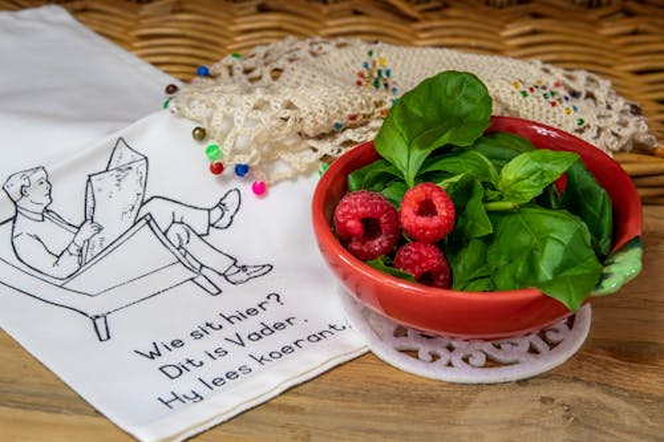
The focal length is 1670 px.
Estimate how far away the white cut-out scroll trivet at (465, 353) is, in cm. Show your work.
Edges: (346, 313), (590, 327)
Actual size ~ 9.0 cm
Apparent size = sqrt((590 - 346)**2 + (327 - 313)**2) = 244 px
Depth = focal length * actual size / apparent size = 1670 * 9.0 / 244 = 61.6 cm
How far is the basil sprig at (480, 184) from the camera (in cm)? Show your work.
Edges: (347, 187), (601, 187)
Actual size ~ 9.3 cm
Apparent size = 601 - 347 = 254 px
Depth = focal length * actual size / apparent size = 1670 * 9.3 / 254 = 61.1 cm
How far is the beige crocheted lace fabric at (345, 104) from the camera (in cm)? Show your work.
Edges: (183, 117), (605, 80)
Actual size ~ 18.2 cm
Apparent size = sqrt((605 - 183)**2 + (117 - 80)**2) = 424 px
Depth = focal length * actual size / apparent size = 1670 * 18.2 / 424 = 71.7 cm
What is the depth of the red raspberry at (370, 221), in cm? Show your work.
Edges: (365, 190), (365, 261)
Actual size ~ 2.6 cm
Apparent size = 261 - 190 = 71 px
Depth = focal length * actual size / apparent size = 1670 * 2.6 / 71 = 61.2 cm
